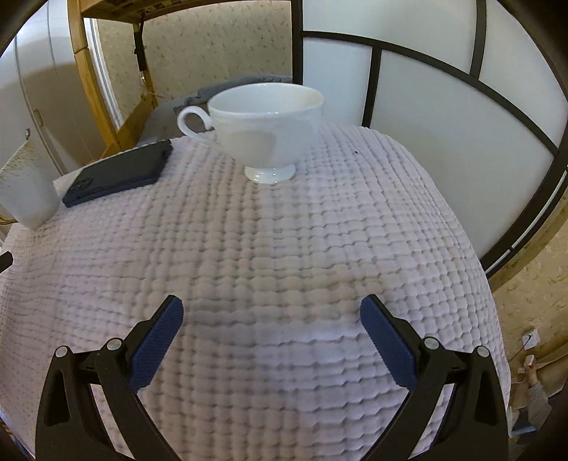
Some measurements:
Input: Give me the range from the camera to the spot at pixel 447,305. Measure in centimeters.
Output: 10.9 centimeters
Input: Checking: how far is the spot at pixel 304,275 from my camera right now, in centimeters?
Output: 13.1 centimeters
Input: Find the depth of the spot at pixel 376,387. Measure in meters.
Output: 0.088 meters
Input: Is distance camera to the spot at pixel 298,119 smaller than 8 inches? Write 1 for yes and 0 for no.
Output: 1
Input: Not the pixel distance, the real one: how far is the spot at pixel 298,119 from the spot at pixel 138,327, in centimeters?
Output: 14.5 centimeters
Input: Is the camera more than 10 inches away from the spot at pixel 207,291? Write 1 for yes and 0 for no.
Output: 0
